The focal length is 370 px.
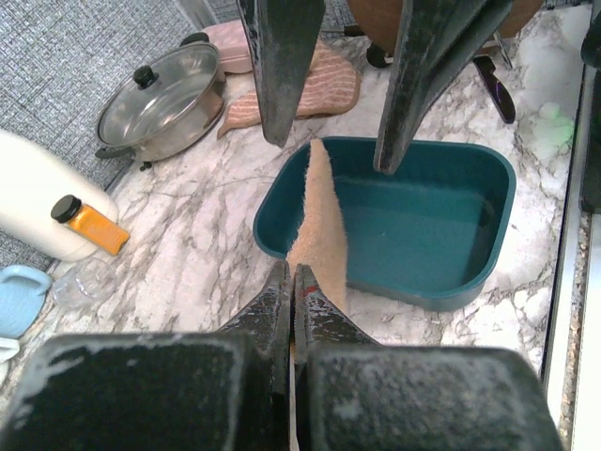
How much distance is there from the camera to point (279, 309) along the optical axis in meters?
0.096

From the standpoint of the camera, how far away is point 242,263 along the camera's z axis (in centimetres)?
46.8

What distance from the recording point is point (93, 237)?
0.542 m

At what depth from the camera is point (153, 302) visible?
0.493 m

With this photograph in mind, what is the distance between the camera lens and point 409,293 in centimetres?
30.0

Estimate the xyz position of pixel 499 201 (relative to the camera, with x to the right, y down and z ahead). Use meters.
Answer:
(0.192, -0.024, 0.352)

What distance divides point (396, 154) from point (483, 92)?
1.362 ft

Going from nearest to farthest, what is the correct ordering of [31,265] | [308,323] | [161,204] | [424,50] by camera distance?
[308,323] → [424,50] → [161,204] → [31,265]

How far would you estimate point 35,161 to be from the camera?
518 millimetres

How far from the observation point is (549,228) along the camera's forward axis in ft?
1.127

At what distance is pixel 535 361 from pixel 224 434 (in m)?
0.332

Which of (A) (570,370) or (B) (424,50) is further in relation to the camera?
(A) (570,370)

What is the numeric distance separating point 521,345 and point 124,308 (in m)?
0.475

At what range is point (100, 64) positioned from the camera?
0.713 meters

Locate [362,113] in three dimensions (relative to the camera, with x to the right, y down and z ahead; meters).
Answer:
(0.092, -0.166, 0.536)

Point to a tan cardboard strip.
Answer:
(320, 212)

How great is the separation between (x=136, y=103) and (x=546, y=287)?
749 millimetres

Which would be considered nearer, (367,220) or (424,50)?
(424,50)
